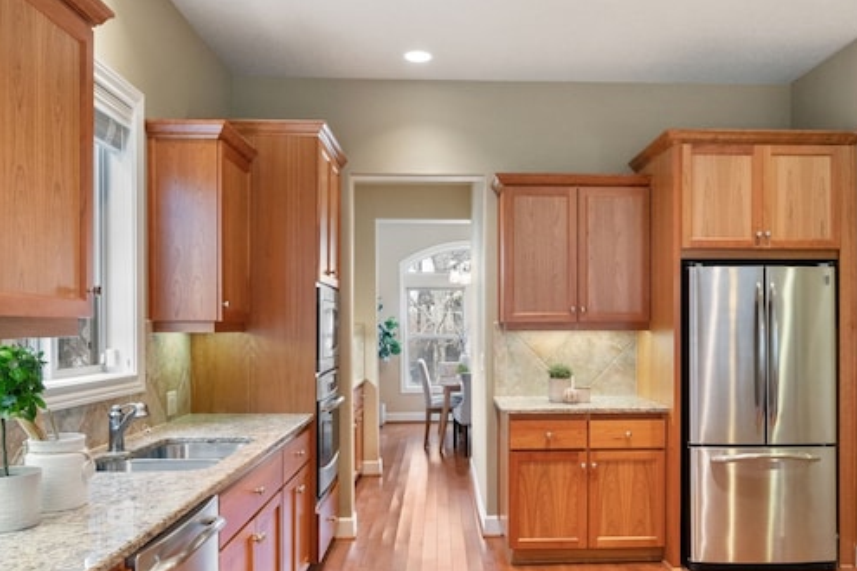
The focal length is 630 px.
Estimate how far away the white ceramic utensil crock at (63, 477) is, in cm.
158.1
